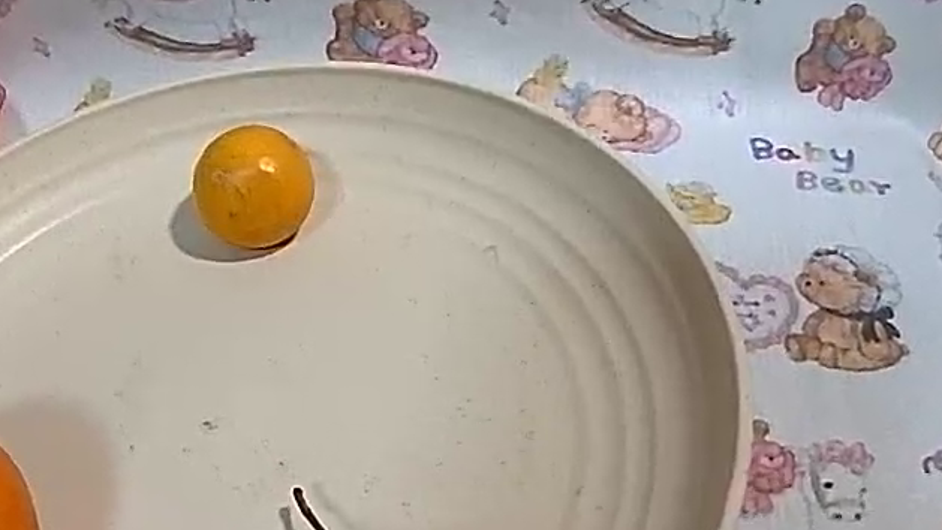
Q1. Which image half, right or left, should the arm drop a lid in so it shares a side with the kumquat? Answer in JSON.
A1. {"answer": "left"}

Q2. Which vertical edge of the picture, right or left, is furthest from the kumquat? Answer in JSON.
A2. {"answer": "right"}

